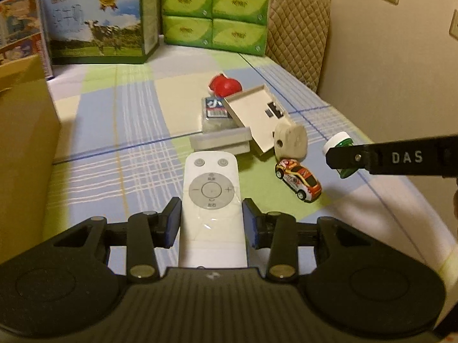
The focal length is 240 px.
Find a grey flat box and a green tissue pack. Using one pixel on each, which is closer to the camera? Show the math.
Grey flat box: at (220, 140), depth ≈ 25.2 cm
Green tissue pack: at (216, 0), depth ≈ 48.0 cm
Compare the depths: 25.2 < 48.0
Closer: grey flat box
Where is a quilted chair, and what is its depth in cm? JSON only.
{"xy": [299, 28], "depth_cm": 73.3}
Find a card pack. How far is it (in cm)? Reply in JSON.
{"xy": [216, 112], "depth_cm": 32.5}
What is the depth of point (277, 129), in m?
0.29
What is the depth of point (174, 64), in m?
0.50
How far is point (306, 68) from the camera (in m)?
0.84
